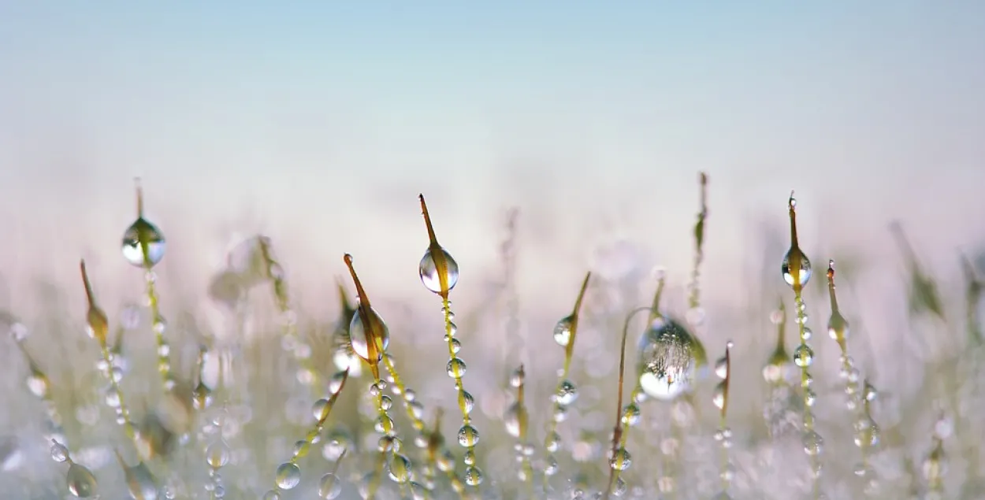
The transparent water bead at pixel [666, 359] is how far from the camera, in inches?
approx. 1.5 inches
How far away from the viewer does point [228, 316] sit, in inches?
approx. 1.9 inches
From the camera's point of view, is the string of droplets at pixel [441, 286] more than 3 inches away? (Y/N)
N
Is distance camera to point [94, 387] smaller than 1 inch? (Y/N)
N
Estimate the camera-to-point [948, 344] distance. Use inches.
approx. 2.0 inches
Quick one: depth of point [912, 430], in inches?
approx. 2.0 inches
